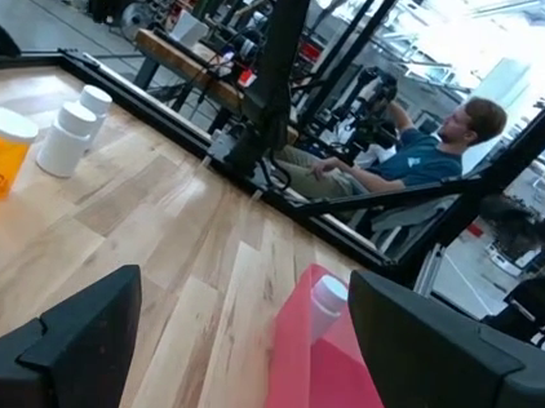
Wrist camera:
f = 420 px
1. Select down or up: on screen, which way is the smooth white bottle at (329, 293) from the white cap at (10, 125)?
A. up
B. down
B
2. How should the gripper move sideways to get away from the white cap at (10, 125): to the left or to the right?
A. right
B. left
A
3. Which way — left or right — should the gripper slide to line up with the smooth white bottle?
A. right
B. left
A
4. Is 40cm forward too short, in the sense that the gripper's fingertips would stop short of the smooth white bottle?
A. Yes
B. No
B
